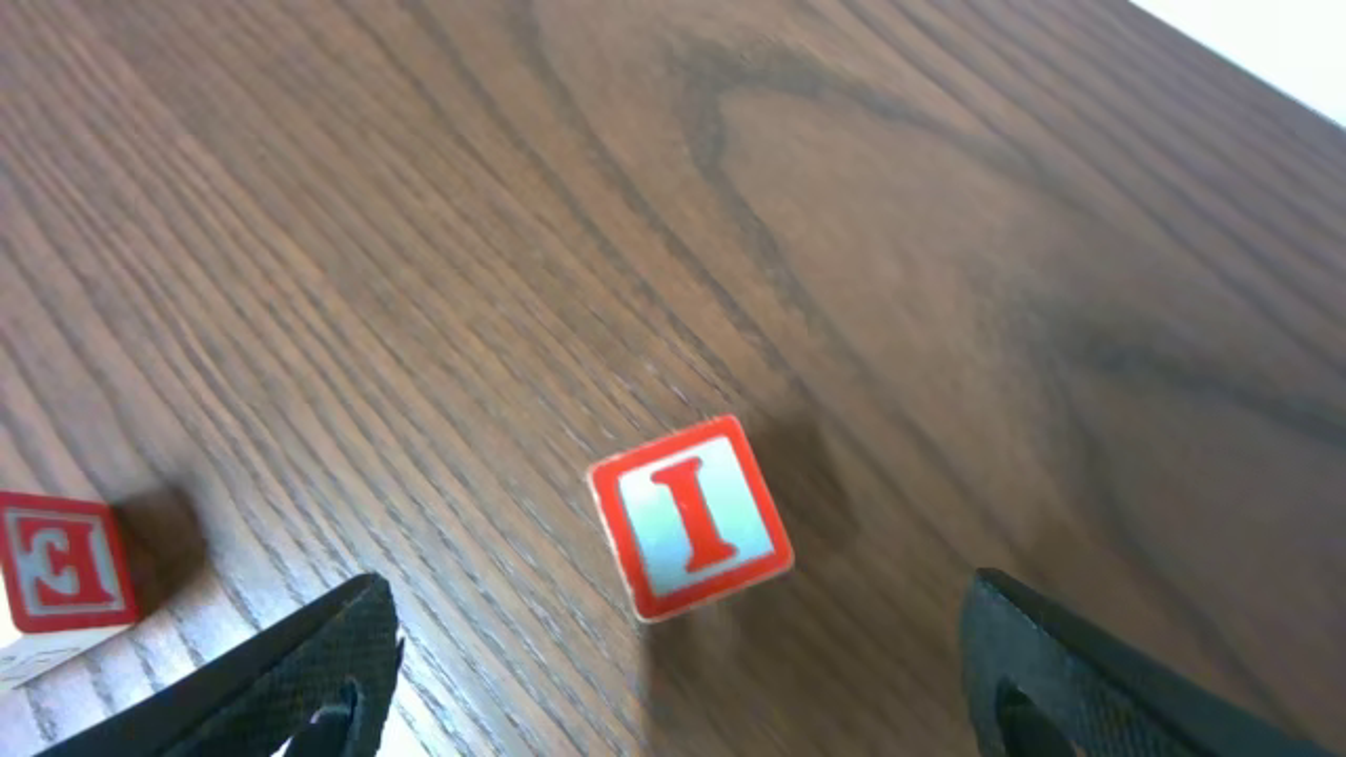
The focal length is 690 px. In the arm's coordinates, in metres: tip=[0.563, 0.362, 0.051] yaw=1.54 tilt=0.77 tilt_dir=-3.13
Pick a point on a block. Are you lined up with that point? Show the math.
Block: at (68, 608)
Where the gripper would land if it went straight down: (675, 624)
Error right in the picture ≈ -0.120 m
Error up in the picture ≈ 0.001 m
Picture right, in the arm's axes = (cos(yaw), sin(yaw)) = (cos(1.54), sin(1.54)) = (0.031, 1.000)
Picture up, in the arm's axes = (-sin(yaw), cos(yaw)) = (-1.000, 0.031)
Move = error right × picture right + error up × picture up = -0.120 × (0.031, 1.000) + 0.001 × (-1.000, 0.031) = (-0.005, -0.120) m
Target = tip + move = (0.563, 0.362) + (-0.005, -0.120) = (0.558, 0.242) m
Distance to move = √((-0.005)² + (-0.120)²) = 0.120 m
Lined up (within 0.02 m)? 0.120 ≥ 0.02, so no
